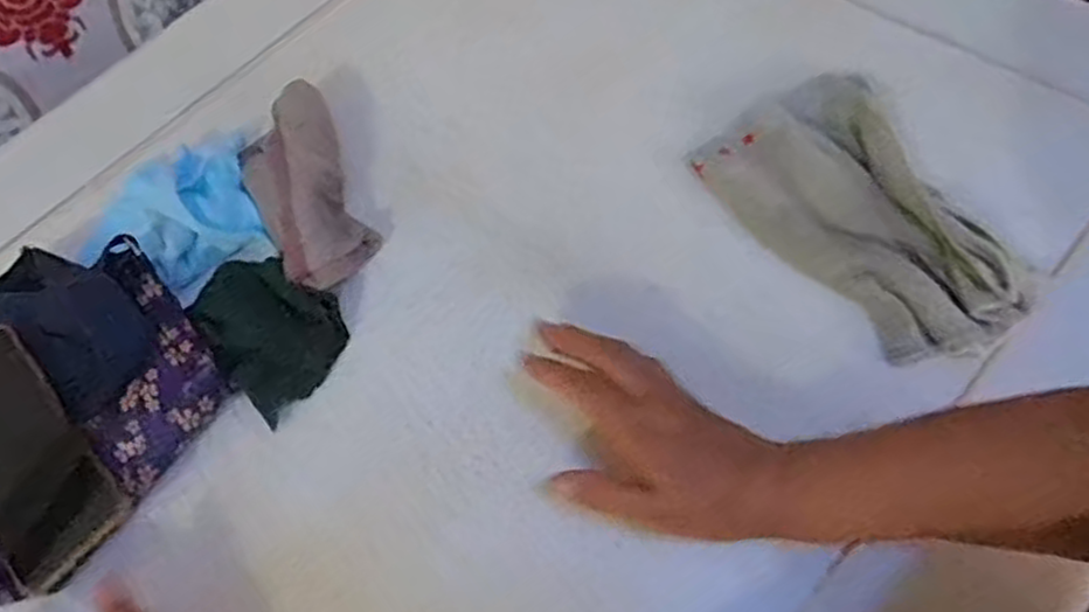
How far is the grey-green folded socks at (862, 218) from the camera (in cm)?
53.0
